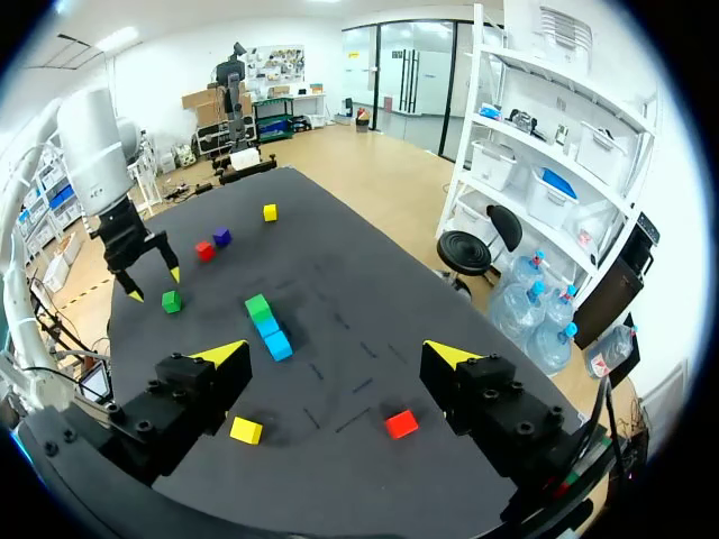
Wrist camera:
The purple cube seen at 221,236 sits 20 in from the camera.
Measured in 3D, the distance from the red cube seen at 205,250 to the purple cube seen at 221,236 is 2 in.
In camera coordinates, the red cube seen at 205,250 has a depth of 18 in.
Along the camera's viewing axis, the surface at 485,199 is 53 in out.
Measured point to point, the surface at 242,142 and the surface at 249,233 are 97 in apart.
The depth at the surface at 247,438 is 8 in.
The surface at 249,233 has a depth from the camera of 22 in.
The real-world distance between the surface at 485,199 and the surface at 238,354 is approximately 65 in.
